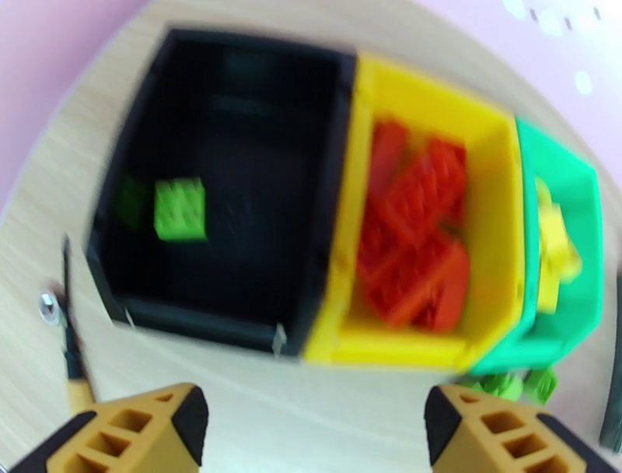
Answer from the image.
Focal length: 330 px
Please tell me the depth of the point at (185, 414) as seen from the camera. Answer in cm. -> 7.3cm
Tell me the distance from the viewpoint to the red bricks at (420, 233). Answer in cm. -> 19.1cm
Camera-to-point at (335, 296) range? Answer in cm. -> 14.4cm
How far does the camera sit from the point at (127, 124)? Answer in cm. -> 13.9cm
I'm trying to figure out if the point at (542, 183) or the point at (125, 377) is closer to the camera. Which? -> The point at (125, 377)
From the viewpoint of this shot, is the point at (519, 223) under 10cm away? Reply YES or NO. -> NO
